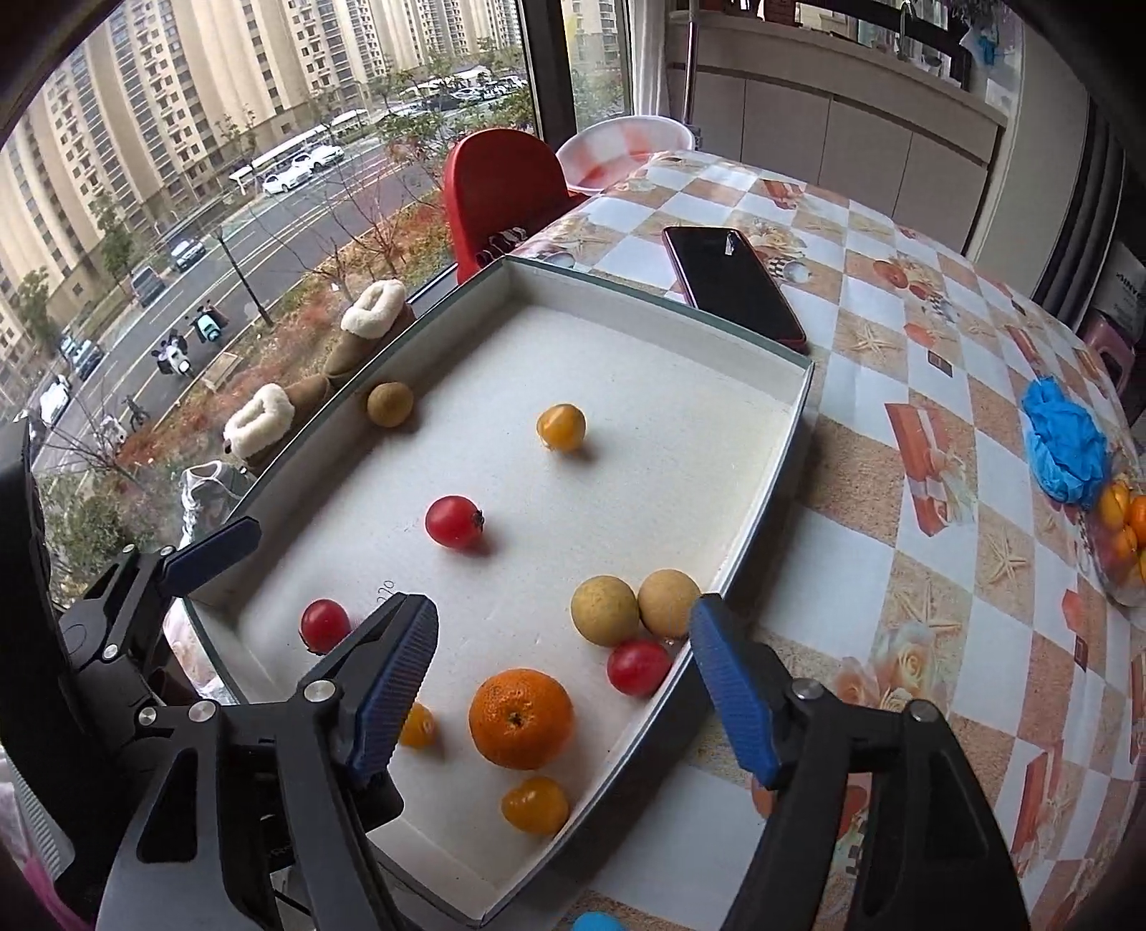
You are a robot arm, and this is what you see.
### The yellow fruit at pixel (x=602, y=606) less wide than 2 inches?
Yes

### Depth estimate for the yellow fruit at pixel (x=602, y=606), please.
Close to 6.0 inches.

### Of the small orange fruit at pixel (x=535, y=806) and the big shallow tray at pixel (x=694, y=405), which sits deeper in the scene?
The farther one is the big shallow tray.

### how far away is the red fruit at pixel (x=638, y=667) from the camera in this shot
I'd estimate 5.8 inches.

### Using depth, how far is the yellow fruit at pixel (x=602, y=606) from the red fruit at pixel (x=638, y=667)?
Somewhere around 1.0 inches.

